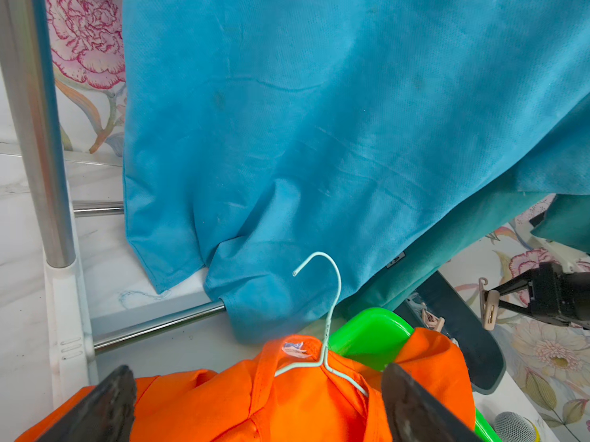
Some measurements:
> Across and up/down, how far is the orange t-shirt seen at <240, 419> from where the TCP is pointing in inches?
Left: 0.5 inches, then down: 3.9 inches.
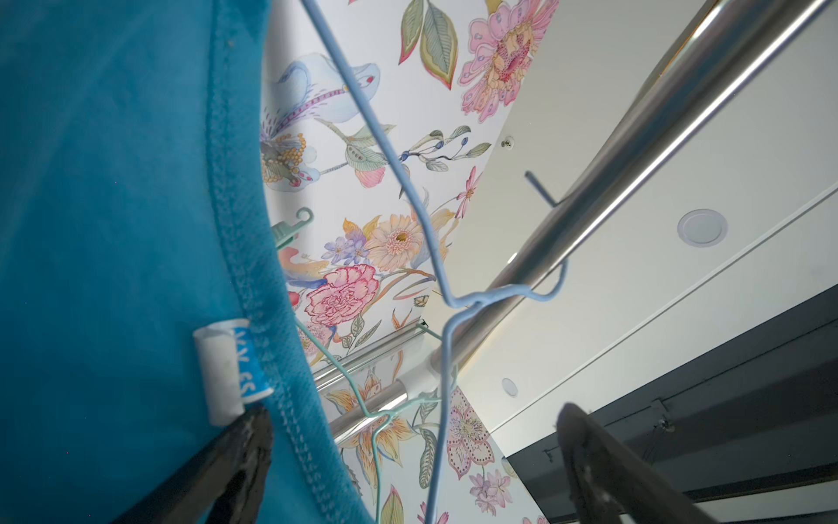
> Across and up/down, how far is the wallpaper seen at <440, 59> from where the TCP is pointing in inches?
Right: 1.2 inches, then up: 4.9 inches.
